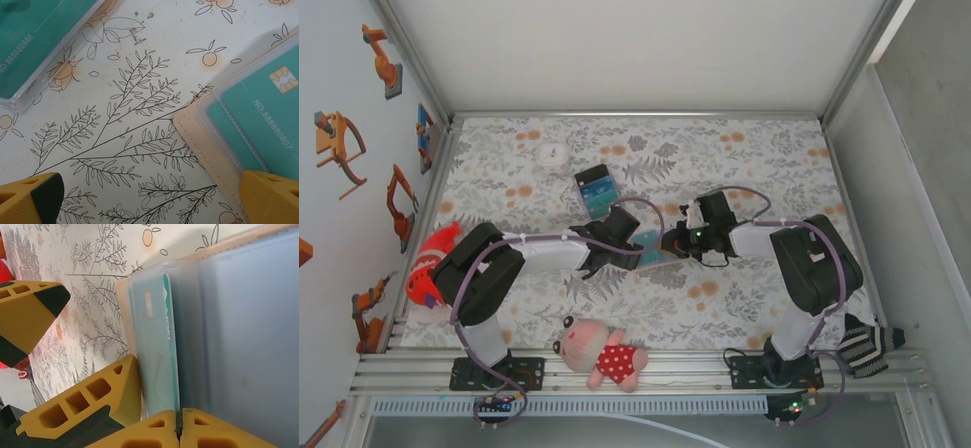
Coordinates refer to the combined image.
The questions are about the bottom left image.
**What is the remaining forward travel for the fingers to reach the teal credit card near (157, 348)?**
Still 2.5 centimeters.

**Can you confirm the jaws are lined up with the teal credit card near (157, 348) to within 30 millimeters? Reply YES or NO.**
YES

